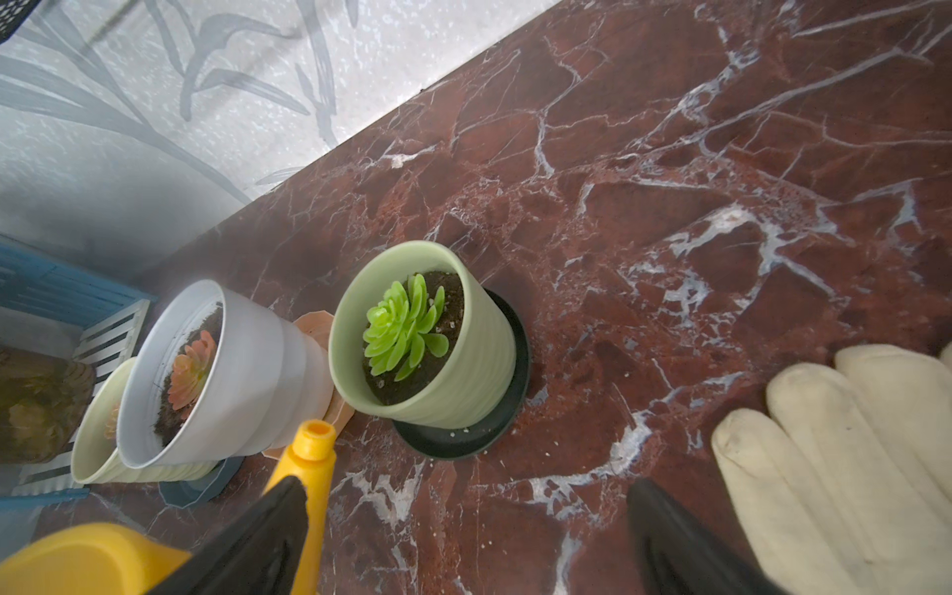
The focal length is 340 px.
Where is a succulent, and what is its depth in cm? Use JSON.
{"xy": [398, 333], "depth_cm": 20.8}
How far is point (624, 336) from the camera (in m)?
0.23
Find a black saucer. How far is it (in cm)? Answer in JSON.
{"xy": [447, 445], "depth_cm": 25.2}
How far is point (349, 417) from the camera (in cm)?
30.4
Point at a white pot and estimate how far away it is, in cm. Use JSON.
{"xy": [269, 385], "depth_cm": 24.9}
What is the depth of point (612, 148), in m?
0.29
